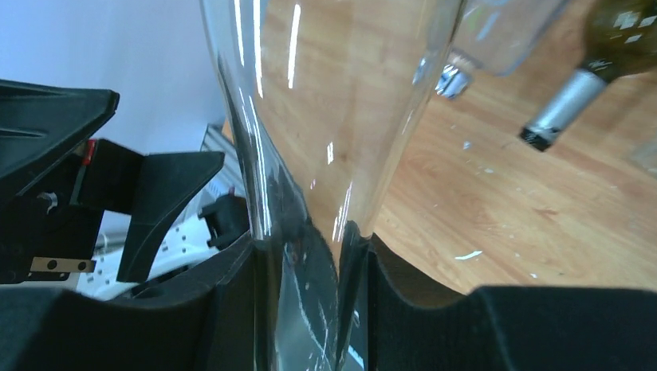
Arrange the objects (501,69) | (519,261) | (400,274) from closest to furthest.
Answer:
(400,274) → (501,69) → (519,261)

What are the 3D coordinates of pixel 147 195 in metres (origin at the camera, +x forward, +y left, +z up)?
(0.262, 0.139, -0.008)

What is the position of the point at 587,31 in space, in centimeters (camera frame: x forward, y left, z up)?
(26.8, -20.4, 12.2)

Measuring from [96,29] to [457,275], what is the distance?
65.9 centimetres

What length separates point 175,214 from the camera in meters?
0.255

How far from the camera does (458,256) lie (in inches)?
17.03

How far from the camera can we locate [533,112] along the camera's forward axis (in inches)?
14.79

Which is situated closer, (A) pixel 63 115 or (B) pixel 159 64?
(A) pixel 63 115

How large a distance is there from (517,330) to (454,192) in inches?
16.80

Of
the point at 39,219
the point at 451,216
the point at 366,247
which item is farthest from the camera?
the point at 451,216

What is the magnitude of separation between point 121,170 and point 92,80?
444 millimetres

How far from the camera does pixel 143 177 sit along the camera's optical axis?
26.9 cm

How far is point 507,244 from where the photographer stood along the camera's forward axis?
39.5cm

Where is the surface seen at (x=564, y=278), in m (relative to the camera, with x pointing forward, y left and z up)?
(0.361, -0.250, -0.098)

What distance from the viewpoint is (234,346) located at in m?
0.082

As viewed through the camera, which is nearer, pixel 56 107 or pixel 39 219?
pixel 56 107

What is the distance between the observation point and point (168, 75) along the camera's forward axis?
2.173ft

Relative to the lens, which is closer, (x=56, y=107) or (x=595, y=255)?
(x=56, y=107)

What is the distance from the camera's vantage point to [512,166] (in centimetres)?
39.1

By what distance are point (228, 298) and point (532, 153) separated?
1.296 ft

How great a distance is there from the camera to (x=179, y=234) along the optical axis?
1.653ft

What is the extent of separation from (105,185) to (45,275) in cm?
6.7

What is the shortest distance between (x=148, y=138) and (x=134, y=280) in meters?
0.536
